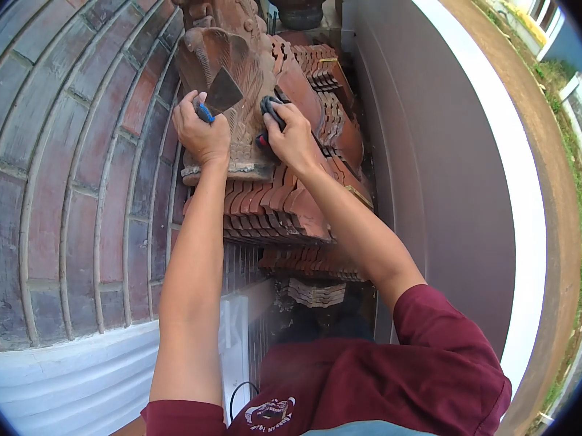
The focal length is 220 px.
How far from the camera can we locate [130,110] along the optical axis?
0.918 ft

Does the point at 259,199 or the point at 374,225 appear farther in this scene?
the point at 259,199

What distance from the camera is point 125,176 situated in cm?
29.5

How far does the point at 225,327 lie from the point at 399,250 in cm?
54.4

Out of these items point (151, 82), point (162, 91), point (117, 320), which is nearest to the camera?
point (117, 320)

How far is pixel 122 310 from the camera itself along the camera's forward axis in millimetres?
269

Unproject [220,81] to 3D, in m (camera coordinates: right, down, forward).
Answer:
(-0.085, -0.168, 0.227)

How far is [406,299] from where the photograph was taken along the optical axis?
256 millimetres

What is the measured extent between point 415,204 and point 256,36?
28.72 inches

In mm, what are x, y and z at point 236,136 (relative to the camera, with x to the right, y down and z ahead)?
(-98, -148, 379)

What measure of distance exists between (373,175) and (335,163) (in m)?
0.596

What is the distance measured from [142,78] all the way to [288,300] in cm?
133.4

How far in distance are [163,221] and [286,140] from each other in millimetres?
293

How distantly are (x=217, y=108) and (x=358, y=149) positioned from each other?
92.4 centimetres

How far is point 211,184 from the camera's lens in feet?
0.989

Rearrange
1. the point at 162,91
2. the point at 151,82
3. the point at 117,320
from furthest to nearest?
the point at 162,91
the point at 151,82
the point at 117,320

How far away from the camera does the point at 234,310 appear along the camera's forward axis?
65.1 cm

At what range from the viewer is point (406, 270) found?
11.69 inches

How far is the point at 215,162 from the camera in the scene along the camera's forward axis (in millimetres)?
313

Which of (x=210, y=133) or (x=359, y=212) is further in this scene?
(x=359, y=212)

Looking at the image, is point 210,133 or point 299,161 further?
point 299,161

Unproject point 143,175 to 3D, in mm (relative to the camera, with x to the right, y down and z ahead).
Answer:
(-268, -77, 340)

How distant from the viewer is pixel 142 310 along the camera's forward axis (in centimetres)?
31.9
